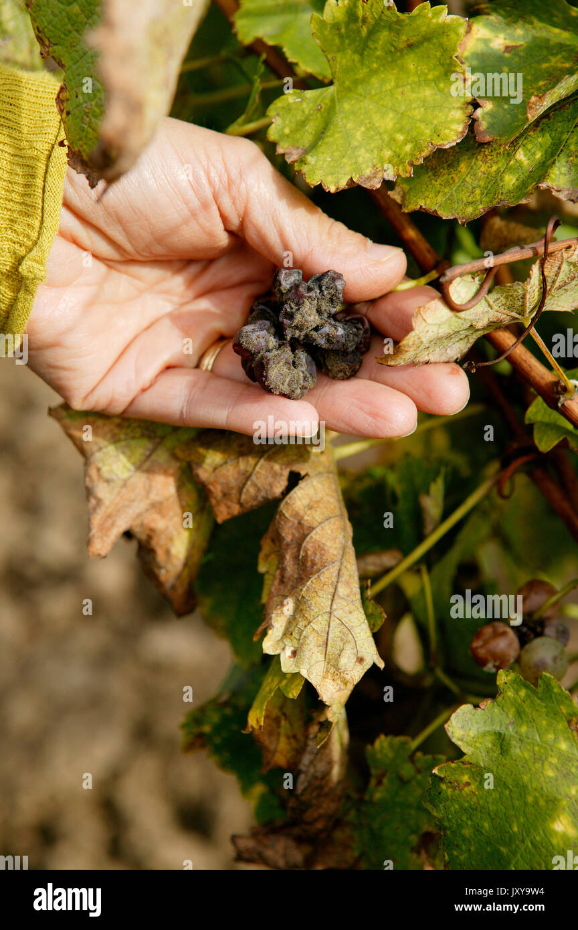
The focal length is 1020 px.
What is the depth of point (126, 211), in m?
0.351
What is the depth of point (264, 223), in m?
0.340
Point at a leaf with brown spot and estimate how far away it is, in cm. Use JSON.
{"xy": [143, 496], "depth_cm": 37.3}
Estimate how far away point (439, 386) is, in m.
0.330
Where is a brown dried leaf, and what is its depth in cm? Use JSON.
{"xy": [296, 555], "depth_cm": 33.8}
